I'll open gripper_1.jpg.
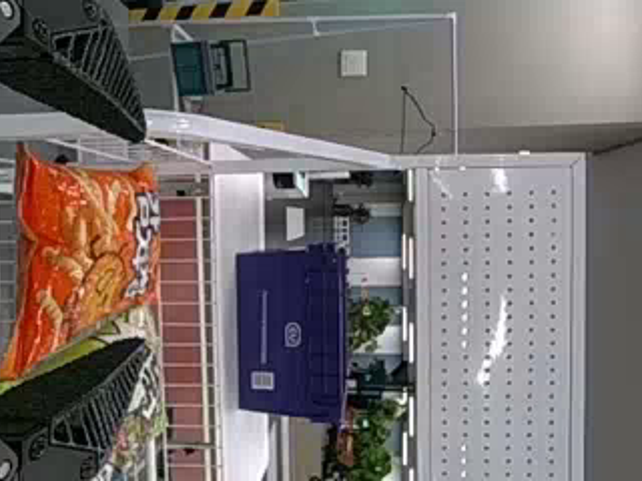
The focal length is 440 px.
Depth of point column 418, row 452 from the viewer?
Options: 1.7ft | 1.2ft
1.7ft

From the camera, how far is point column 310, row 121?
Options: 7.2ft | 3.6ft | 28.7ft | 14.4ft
7.2ft

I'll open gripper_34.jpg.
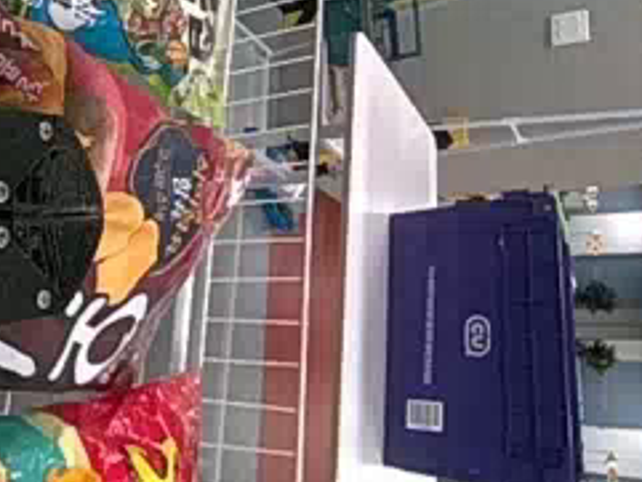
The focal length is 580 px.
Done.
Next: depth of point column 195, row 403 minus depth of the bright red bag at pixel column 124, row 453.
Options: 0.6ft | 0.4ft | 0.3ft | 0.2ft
0.3ft

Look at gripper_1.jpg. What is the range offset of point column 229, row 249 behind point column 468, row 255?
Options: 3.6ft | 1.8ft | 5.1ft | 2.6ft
2.6ft

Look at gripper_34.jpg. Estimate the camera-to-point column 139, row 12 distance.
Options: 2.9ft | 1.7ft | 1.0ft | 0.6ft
1.0ft

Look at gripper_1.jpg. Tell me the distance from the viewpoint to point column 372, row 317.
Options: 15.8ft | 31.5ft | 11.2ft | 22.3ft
31.5ft

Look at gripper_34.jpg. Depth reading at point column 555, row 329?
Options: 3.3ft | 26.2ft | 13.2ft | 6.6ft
3.3ft

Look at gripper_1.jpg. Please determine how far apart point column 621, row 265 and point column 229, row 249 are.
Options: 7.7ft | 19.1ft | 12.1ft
7.7ft

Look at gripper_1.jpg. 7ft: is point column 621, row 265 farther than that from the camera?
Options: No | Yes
Yes

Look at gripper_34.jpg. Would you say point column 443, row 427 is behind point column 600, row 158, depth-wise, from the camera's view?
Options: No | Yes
No

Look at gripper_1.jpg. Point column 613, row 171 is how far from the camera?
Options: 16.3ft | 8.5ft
8.5ft

